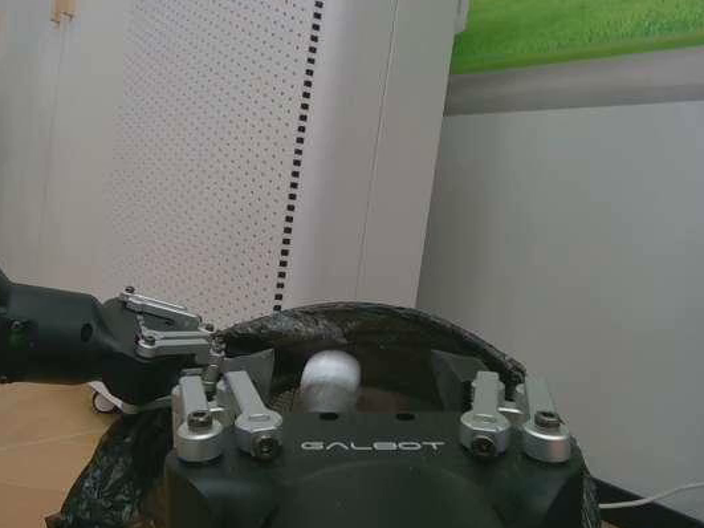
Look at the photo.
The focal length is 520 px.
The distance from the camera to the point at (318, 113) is 0.624 metres.
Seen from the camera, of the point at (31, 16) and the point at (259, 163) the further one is the point at (31, 16).
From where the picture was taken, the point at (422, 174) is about 0.799 metres away.
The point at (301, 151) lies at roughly 0.630 metres from the camera.
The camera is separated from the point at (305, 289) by 0.642 metres.
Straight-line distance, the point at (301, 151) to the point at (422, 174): 0.239 metres.
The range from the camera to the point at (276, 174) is 0.648 metres.
